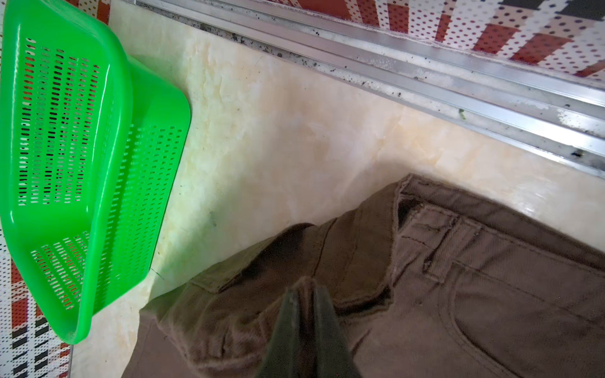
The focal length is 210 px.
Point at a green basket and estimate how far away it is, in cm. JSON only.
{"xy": [95, 120], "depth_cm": 36.0}
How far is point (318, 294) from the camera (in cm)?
8.7
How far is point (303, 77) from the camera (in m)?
0.22
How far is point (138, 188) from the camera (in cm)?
25.1
